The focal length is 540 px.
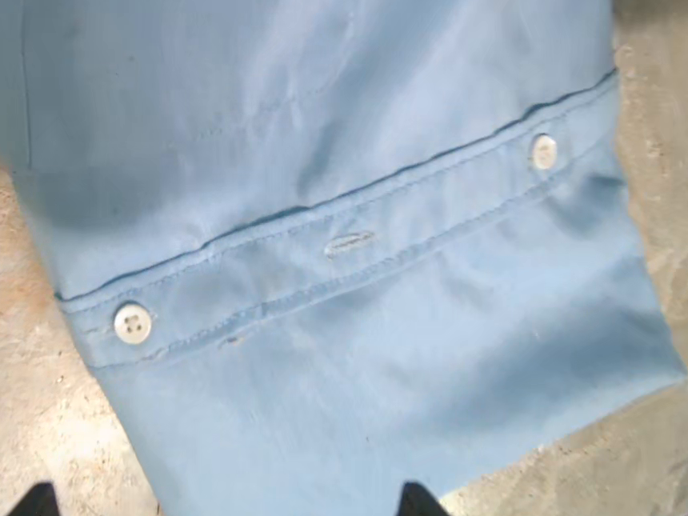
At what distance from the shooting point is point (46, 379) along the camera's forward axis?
0.183 metres

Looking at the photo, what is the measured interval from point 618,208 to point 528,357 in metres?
0.065

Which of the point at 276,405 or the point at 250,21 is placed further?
the point at 276,405

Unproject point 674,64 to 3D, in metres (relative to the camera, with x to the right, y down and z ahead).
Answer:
(0.152, -0.088, 0.288)

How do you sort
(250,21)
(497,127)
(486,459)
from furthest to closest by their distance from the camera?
(486,459) > (497,127) > (250,21)

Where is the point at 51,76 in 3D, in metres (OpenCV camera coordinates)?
(-0.080, -0.046, 0.131)

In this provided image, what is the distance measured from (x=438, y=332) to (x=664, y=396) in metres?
0.188

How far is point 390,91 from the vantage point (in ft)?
0.564

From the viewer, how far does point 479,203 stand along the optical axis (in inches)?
8.01

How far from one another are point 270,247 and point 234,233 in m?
0.013

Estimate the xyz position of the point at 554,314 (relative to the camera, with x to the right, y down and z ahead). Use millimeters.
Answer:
(78, 19, 238)

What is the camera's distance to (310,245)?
0.172m

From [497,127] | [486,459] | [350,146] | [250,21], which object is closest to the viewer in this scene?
[250,21]

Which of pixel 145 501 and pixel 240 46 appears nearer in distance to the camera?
pixel 240 46

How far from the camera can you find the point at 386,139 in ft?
0.575

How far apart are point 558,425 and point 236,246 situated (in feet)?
0.474

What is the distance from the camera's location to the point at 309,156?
16.3 cm

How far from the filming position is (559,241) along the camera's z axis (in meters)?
0.225

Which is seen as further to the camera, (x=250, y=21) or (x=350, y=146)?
(x=350, y=146)

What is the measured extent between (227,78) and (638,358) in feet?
0.647

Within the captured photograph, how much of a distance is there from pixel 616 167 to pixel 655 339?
0.068 meters

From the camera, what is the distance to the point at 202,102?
0.144 meters

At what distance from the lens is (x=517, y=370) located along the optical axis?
0.230 meters
